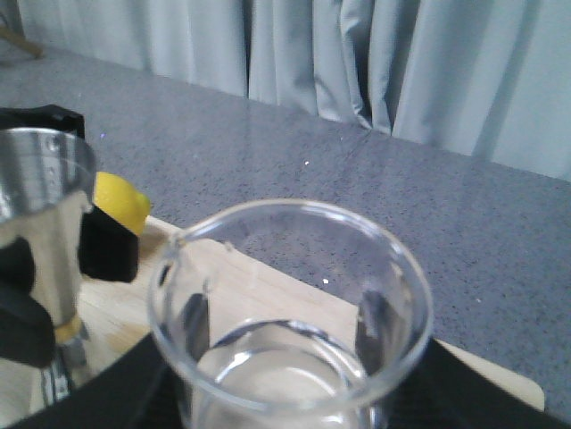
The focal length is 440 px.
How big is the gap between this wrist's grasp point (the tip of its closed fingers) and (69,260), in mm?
70

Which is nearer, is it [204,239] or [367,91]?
[204,239]

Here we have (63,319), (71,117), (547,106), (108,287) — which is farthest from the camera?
(547,106)

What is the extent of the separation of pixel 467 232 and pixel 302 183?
179 millimetres

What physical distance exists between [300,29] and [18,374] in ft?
1.672

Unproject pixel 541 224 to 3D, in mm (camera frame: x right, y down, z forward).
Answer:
(262, 20, 457)

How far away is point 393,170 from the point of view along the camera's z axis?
1.749ft

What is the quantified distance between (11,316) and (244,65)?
2.005 feet

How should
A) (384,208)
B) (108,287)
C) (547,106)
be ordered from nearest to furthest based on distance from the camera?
(108,287), (384,208), (547,106)

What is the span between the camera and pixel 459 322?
34.1 cm

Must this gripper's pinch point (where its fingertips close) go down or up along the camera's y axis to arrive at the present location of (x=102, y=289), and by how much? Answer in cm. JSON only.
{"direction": "down", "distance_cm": 3.0}

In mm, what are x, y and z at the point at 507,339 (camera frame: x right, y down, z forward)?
(164, 100, 331)

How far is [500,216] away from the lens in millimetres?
463

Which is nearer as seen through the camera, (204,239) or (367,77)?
(204,239)

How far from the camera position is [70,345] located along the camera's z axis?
164 millimetres

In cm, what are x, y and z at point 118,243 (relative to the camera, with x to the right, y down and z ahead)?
(-6.1, 1.4, 15.7)

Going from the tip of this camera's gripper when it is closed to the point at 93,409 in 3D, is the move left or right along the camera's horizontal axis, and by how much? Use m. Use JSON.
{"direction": "left", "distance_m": 0.029}

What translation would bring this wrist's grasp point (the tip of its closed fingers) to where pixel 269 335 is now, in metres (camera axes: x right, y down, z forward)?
(-0.006, 0.005, 0.008)

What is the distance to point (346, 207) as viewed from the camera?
46.1 centimetres

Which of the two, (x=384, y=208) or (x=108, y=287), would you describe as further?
(x=384, y=208)

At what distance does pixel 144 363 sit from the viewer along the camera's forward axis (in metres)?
0.079

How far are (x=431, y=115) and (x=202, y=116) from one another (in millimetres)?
315

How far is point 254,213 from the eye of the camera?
10.0 centimetres

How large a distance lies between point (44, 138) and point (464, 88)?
52.8 centimetres

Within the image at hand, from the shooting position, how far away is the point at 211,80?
2.332 ft

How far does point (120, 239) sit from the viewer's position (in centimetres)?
15.7

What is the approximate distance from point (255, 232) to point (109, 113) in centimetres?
59.4
